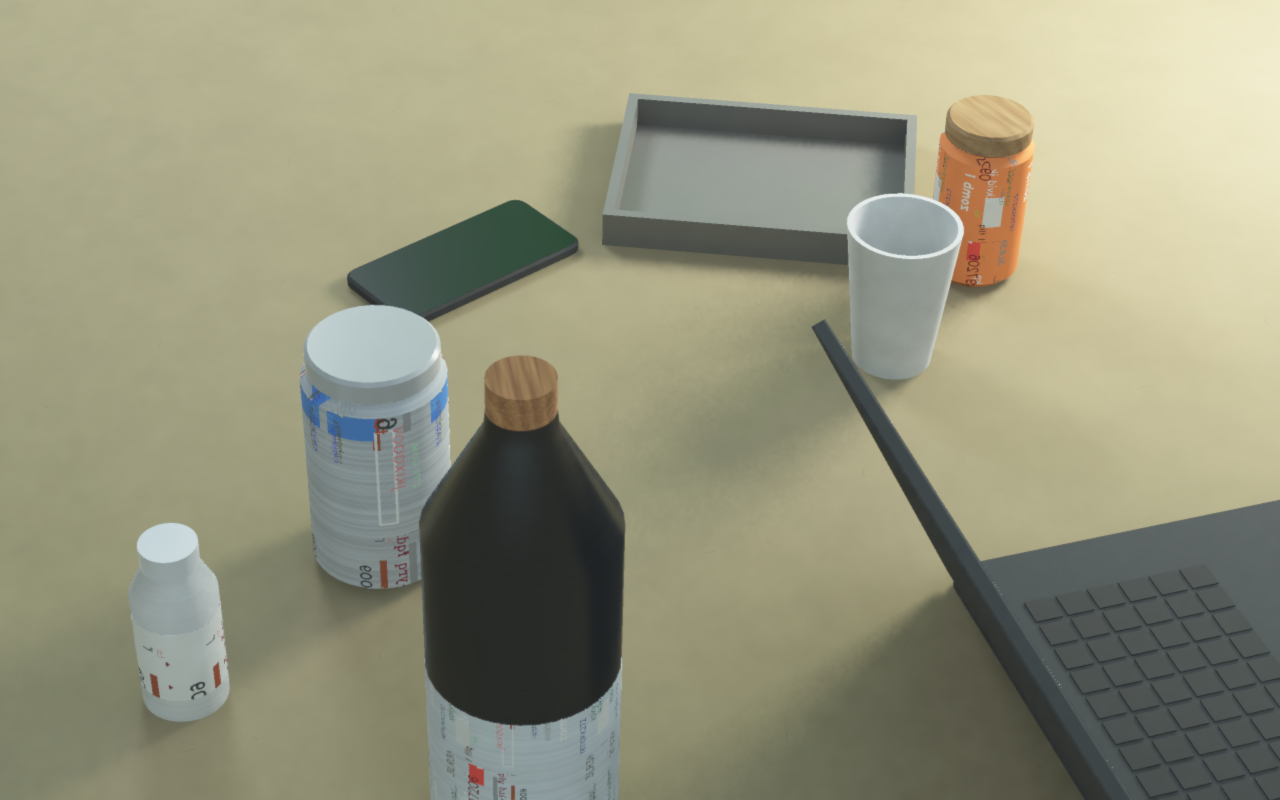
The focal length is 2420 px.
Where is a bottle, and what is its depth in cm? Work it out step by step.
Pixel: (522, 606)
Endpoints: (421, 577), (623, 577)
Span in the image = 623 - 421 = 202 px
Actual span ≈ 8.6 cm
Depth = focal length · actual span / span in the image = 2420 · 8.6 / 202 = 103.0 cm
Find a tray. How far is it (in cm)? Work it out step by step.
Pixel: (751, 176)
Endpoints: (613, 169), (913, 192)
Span in the image = √((913 - 613)² + (192 - 169)²) = 301 px
Actual span ≈ 20.3 cm
Depth = focal length · actual span / span in the image = 2420 · 20.3 / 301 = 163.2 cm
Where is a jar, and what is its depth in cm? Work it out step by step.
Pixel: (986, 183)
Endpoints: (967, 285), (994, 96)
Span in the image = √((994 - 967)² + (285 - 96)²) = 191 px
Actual span ≈ 12.3 cm
Depth = focal length · actual span / span in the image = 2420 · 12.3 / 191 = 155.8 cm
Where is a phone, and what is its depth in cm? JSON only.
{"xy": [464, 261], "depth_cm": 157.6}
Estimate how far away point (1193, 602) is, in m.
1.33
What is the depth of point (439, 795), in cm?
110.4
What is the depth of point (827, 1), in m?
1.88
